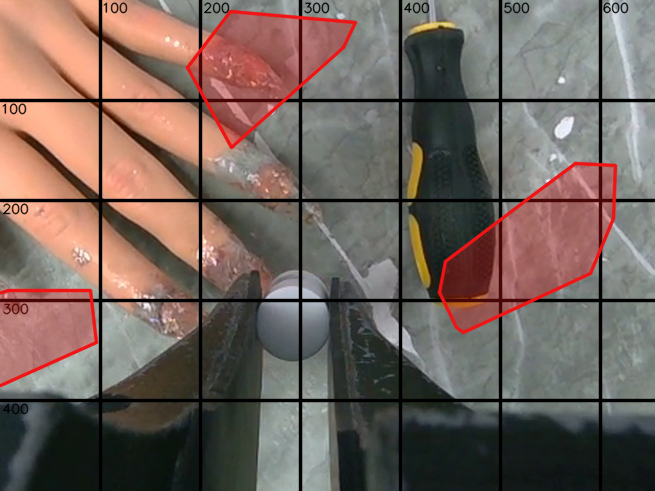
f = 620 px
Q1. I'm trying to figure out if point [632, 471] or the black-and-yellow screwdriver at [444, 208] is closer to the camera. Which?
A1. Point [632, 471].

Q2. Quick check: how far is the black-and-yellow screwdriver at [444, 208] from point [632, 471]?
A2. 146 mm.

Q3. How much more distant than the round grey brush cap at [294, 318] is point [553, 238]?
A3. 94 mm.

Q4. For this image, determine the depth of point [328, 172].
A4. 194 mm.

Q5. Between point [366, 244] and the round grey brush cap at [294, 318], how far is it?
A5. 89 mm.

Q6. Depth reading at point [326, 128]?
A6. 192 mm.

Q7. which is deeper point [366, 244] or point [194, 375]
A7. Point [366, 244].

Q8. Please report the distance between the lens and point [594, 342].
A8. 212 mm.

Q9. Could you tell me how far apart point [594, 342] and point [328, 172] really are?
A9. 109 mm.

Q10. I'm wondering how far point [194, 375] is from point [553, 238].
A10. 153 mm.

